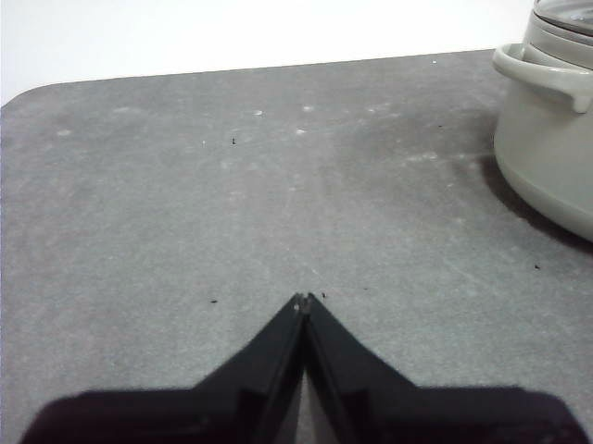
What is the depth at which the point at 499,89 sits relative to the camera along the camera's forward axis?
1.832ft

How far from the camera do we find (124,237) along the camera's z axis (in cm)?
33.6

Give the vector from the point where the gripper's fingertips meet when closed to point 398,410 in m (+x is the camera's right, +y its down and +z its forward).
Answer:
(0.011, -0.006, -0.070)

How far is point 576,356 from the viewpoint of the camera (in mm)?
228

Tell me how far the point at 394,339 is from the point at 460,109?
1.190ft

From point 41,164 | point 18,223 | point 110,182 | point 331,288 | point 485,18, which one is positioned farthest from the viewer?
point 485,18

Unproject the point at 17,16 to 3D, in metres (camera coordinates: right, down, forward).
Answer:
(-0.434, -0.314, 0.634)

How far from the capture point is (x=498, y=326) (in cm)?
24.8

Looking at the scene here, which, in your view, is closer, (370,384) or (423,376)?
(370,384)

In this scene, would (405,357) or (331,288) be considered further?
(331,288)

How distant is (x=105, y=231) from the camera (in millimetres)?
344

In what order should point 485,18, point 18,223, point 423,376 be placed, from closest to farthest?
point 423,376 → point 18,223 → point 485,18

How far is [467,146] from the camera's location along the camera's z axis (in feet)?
1.418

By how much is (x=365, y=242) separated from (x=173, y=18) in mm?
542

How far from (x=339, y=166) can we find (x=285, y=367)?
337mm

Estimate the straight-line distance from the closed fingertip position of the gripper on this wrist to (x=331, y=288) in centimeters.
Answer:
15.8

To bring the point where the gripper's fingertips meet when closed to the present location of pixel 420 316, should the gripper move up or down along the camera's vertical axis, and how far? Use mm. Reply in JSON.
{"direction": "down", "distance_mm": 28}

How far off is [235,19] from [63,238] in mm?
479

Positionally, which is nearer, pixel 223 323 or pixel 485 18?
pixel 223 323

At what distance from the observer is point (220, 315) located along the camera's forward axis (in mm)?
265

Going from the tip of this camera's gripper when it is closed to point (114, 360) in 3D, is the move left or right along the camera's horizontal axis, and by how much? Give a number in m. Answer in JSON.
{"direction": "left", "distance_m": 0.109}

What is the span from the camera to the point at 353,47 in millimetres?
711

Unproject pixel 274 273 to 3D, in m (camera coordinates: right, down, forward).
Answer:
(-0.020, 0.036, 0.294)

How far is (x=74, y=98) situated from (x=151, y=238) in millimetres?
412

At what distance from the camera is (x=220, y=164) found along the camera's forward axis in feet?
1.410

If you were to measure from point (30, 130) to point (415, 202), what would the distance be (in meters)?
0.479

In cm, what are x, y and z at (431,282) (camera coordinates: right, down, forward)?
(8.5, 4.0, 27.9)
